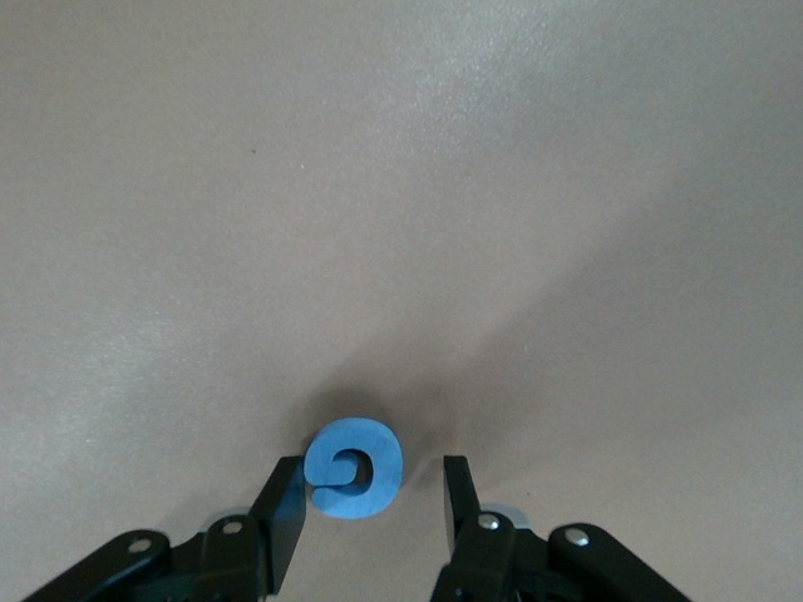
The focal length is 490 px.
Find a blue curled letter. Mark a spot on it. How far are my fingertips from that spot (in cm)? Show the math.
Where the fingertips would meet: pixel (372, 479), depth ≈ 16.4 cm
Blue curled letter: pixel (330, 463), depth ≈ 15.5 cm
Ahead = object depth - fingertip depth = 15.5 - 16.4 = -0.9 cm
Right of the fingertips ≈ -1.3 cm
Down from the fingertips ≈ -0.8 cm
Distance = sqrt(ahead^2 + right^2 + down^2) = sqrt((-0.9)^2 + (-1.3)^2 + (-0.8)^2) = 1.8 cm
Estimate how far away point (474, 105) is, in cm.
15.1
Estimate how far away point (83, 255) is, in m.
0.155
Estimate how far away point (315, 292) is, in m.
0.157
